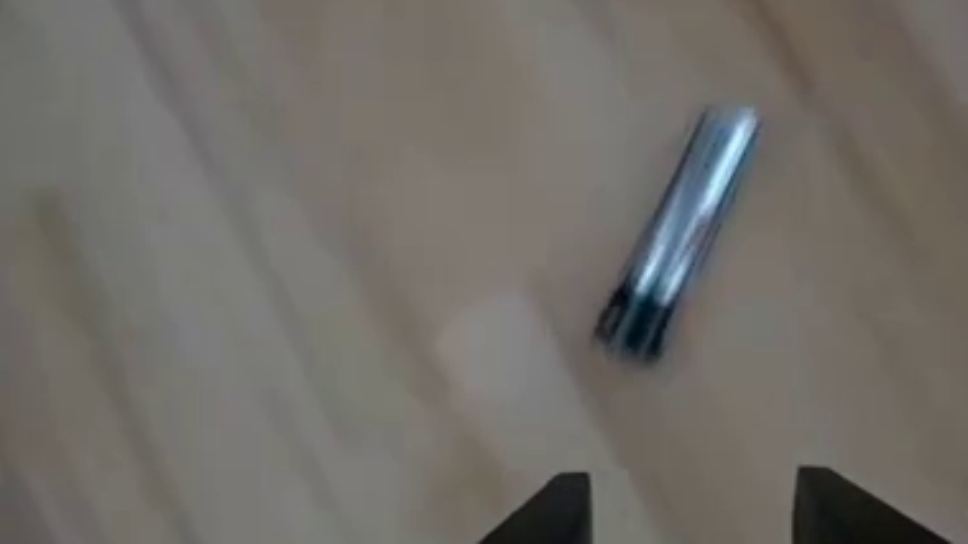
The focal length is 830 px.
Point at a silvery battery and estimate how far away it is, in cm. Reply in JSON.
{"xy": [675, 231], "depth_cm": 15.3}
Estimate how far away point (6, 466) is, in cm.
17.5
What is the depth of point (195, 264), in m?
0.17
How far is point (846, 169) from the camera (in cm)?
16.0
